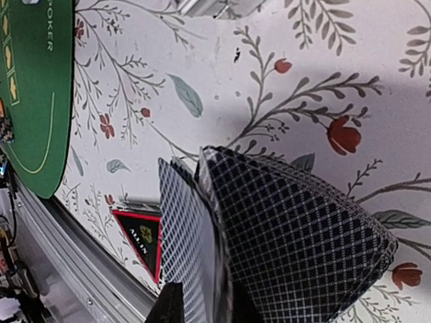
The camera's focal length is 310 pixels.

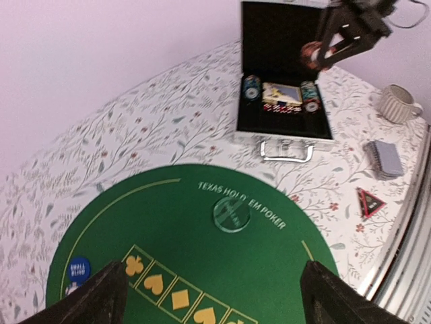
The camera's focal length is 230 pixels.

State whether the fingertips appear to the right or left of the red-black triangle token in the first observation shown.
right
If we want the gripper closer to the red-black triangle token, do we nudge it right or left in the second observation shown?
right
